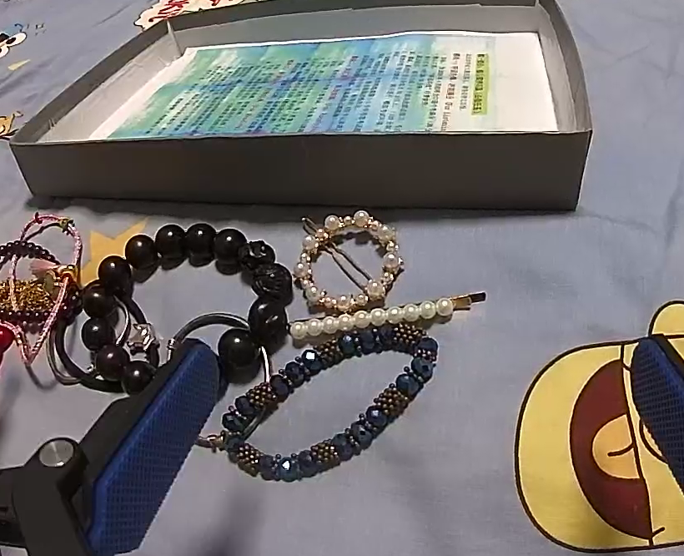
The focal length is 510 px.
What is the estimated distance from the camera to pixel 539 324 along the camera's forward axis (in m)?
0.160

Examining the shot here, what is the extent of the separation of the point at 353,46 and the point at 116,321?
0.241 meters

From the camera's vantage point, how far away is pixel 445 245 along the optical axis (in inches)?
7.33

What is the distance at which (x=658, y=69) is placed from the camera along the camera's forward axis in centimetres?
25.5

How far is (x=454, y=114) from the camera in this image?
246 millimetres

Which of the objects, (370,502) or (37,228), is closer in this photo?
(370,502)

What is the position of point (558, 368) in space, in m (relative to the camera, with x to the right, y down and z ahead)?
(0.067, 0.030, 0.150)

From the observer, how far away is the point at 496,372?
0.155m

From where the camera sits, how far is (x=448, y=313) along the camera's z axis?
0.555 feet

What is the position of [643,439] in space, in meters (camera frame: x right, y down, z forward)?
(0.088, 0.052, 0.131)

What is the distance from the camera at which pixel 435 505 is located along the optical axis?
0.456 ft

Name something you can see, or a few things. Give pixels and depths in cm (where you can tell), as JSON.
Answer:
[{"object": "pearl ring clip", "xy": [350, 264]}, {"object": "black bead bracelet", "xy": [226, 273]}, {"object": "grey box", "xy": [301, 164], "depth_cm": 19.6}, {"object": "blue bead bracelet", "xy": [334, 397]}, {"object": "pearl hairpin", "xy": [384, 314], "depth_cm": 17.3}]

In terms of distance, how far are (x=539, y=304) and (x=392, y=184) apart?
0.072 meters

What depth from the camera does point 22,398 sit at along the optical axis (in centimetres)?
19.2

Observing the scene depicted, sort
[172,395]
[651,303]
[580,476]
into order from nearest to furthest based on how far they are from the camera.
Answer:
[172,395]
[580,476]
[651,303]

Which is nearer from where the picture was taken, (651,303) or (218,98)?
(651,303)

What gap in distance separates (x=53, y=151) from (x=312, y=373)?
17.7cm

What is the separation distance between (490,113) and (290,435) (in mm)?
181
